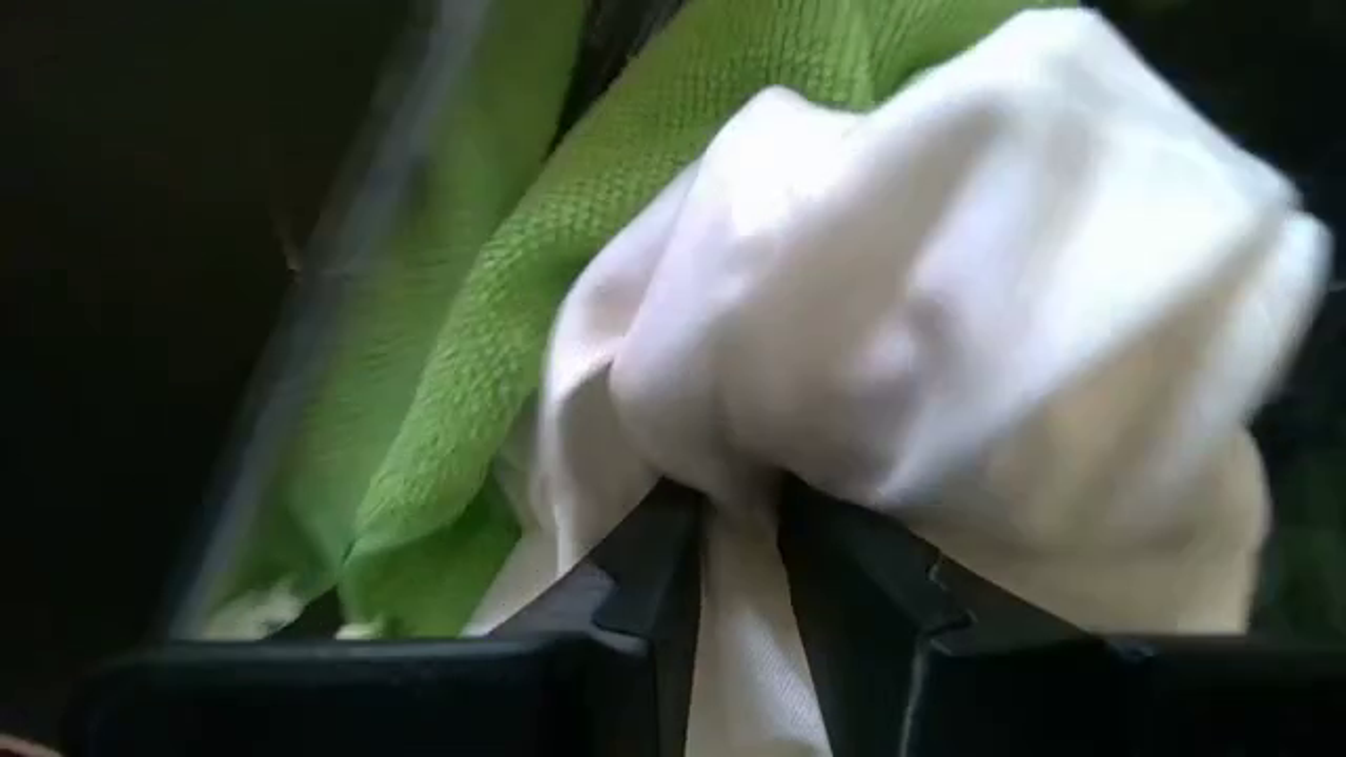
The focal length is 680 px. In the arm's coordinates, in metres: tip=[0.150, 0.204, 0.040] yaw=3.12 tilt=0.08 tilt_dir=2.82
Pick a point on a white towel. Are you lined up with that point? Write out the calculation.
White towel: pixel (970, 316)
Spot straight below the gripper: (752, 495)
Error right in the picture ≈ 0.024 m
Error up in the picture ≈ 0.034 m
Picture right, in the arm's axes = (cos(yaw), sin(yaw)) = (cos(3.12), sin(3.12)) = (-1.000, 0.022)
Picture up, in the arm's axes = (-sin(yaw), cos(yaw)) = (-0.022, -1.000)
Move = error right · picture right + error up · picture up = 0.024 · (-1.000, 0.022) + 0.034 · (-0.022, -1.000) = (-0.025, -0.033) m
New position = tip + move = (0.150, 0.204) + (-0.025, -0.033) = (0.125, 0.171) m
Distance to move = √((-0.025)² + (-0.033)²) = 0.041 m
Lined up (within 0.02 m)? 0.041 ≥ 0.02, so no
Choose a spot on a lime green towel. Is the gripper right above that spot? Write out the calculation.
Lime green towel: pixel (528, 316)
Spot straight below the gripper: (752, 495)
Error right in the picture ≈ -0.035 m
Error up in the picture ≈ 0.026 m
Picture right, in the arm's axes = (cos(yaw), sin(yaw)) = (cos(3.12), sin(3.12)) = (-1.000, 0.022)
Picture up, in the arm's axes = (-sin(yaw), cos(yaw)) = (-0.022, -1.000)
Move = error right · picture right + error up · picture up = -0.035 · (-1.000, 0.022) + 0.026 · (-0.022, -1.000) = (0.034, -0.027) m
New position = tip + move = (0.150, 0.204) + (0.034, -0.027) = (0.184, 0.177) m
Distance to move = √(0.034² + (-0.027)²) = 0.043 m
Lined up (within 0.02 m)? 0.043 ≥ 0.02, so no
